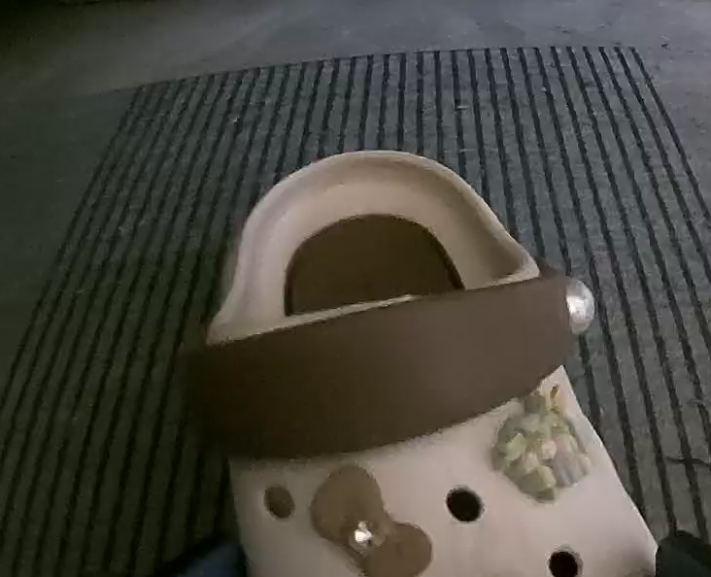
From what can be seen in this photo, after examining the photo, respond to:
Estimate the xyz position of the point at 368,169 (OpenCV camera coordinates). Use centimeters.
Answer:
(0.3, -3.1, 18.6)

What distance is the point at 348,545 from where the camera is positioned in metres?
0.12

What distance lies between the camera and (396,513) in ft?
0.39

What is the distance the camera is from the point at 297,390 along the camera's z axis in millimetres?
123

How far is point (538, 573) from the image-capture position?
0.378 ft

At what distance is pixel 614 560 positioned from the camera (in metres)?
0.12

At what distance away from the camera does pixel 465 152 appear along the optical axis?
30.7 cm

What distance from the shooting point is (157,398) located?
23.6 cm

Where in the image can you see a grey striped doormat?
(678, 254)

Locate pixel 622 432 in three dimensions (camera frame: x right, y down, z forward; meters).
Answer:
(0.081, 0.043, 0.206)

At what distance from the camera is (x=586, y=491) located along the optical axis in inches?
4.90
